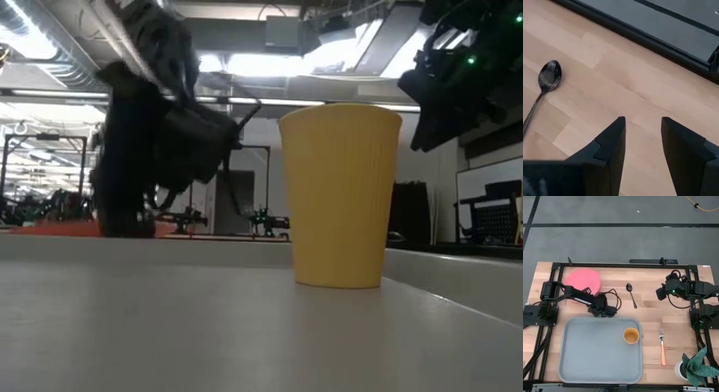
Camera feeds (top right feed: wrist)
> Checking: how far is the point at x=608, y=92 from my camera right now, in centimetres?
30.5 centimetres
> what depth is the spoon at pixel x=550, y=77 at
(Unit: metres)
0.300 metres
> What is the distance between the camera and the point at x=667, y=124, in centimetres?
9.7 centimetres
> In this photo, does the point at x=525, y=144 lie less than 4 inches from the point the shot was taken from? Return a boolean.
false
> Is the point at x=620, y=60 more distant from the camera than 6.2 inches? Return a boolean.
true
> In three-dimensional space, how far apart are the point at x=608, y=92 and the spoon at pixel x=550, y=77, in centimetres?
9.9 centimetres
